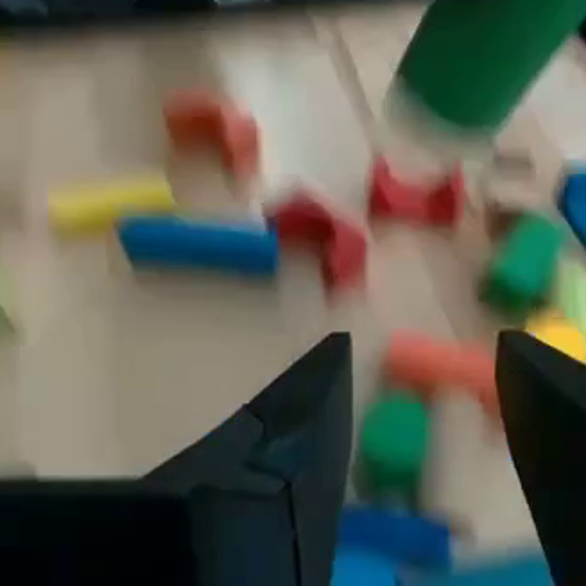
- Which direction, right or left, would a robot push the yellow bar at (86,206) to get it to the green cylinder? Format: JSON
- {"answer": "right"}
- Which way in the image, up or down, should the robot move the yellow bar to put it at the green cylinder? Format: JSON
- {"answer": "up"}
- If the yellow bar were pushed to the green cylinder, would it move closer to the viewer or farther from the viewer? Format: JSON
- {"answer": "closer"}
